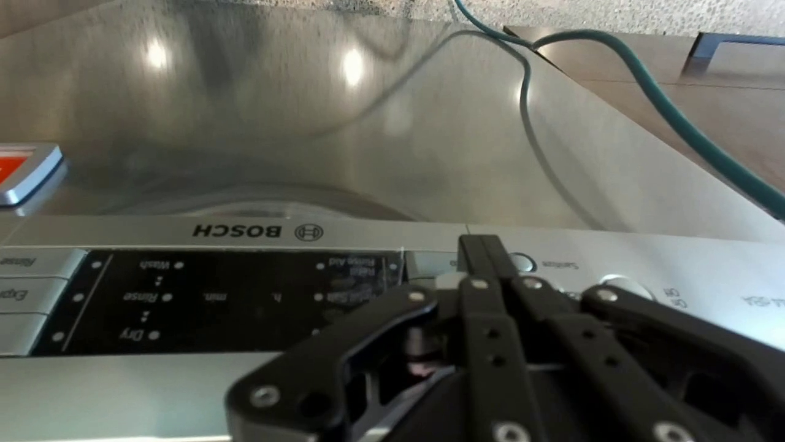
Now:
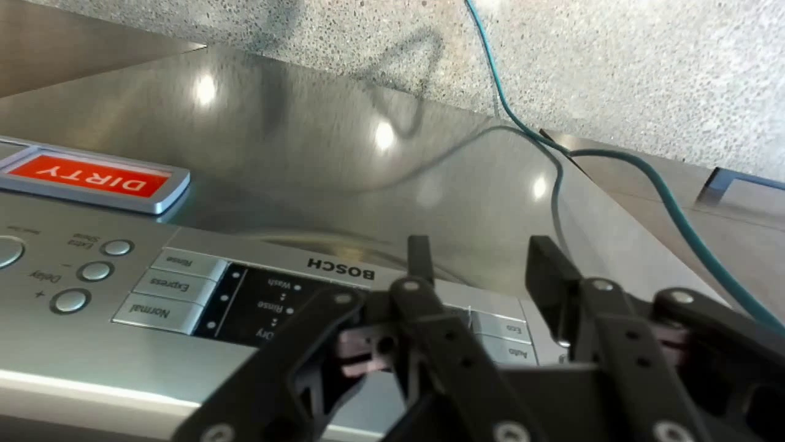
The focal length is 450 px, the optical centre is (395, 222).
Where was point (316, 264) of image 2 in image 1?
[205, 230]
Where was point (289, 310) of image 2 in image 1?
[166, 297]
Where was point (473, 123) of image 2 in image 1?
[431, 34]
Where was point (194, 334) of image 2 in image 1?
[32, 353]
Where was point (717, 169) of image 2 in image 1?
[701, 35]
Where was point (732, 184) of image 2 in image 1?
[718, 49]
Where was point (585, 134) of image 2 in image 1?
[555, 24]
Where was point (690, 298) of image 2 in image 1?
on the gripper
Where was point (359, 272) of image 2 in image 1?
[261, 231]
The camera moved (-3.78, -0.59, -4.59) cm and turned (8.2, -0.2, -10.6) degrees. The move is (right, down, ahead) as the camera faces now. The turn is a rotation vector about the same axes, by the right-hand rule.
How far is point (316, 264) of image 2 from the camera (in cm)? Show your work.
Same point in image 1: (205, 230)
Lens distortion: small
Corrected for the turn = (205, 230) rotated by (-8.2, 0.2, 10.6) degrees = (201, 259)
Disparity in x = 201 - 316 = -115 px
Pixels from centre = 201 - 395 = -194 px
Depth = (focal length * move right - pixels from centre * move ahead) / disparity = (450 * (-3.78) - (-194) * (-4.59)) / (-115) = (-1701 - 890.46) / (-115) = -2591.46 / (-115) = 22.5 cm
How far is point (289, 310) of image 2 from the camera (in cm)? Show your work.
Same point in image 1: (166, 297)
Lens distortion: small
Corrected for the turn = (166, 297) rotated by (-8.2, 0.2, 10.6) degrees = (145, 319)
Disparity in x = 145 - 289 = -144 px
Pixels from centre = 145 - 395 = -250 px
Depth = (focal length * move right - pixels from centre * move ahead) / disparity = (450 * (-3.78) - (-250) * (-4.59)) / (-144) = (-1701 - 1147.5) / (-144) = -2848.5 / (-144) = 19.8 cm
